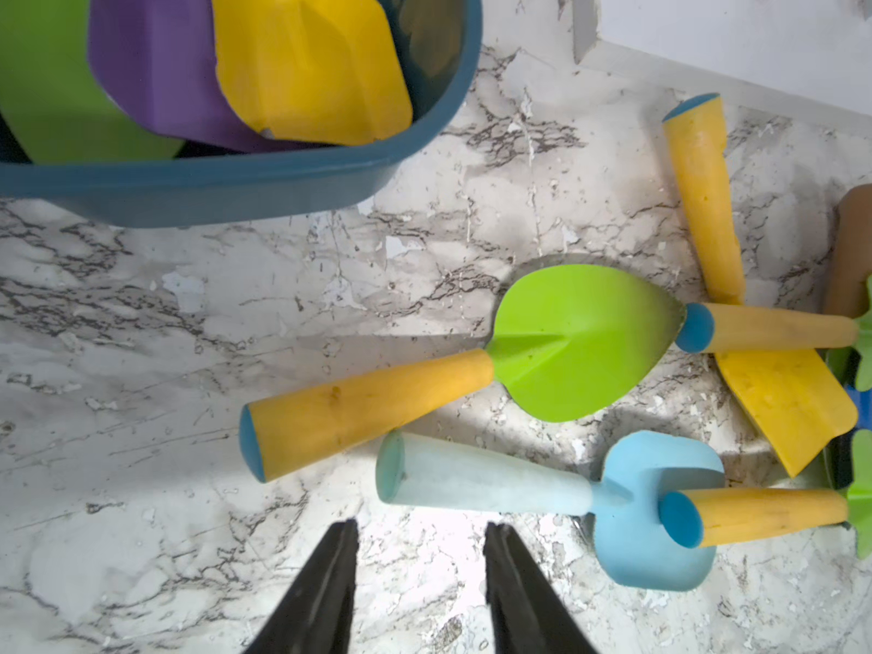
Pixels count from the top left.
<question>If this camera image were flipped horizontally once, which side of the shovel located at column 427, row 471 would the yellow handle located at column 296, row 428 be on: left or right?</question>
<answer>Right</answer>
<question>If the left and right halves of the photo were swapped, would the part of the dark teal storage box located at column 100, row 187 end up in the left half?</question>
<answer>No</answer>
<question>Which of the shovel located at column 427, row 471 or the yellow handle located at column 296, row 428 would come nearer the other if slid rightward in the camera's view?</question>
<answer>The yellow handle</answer>
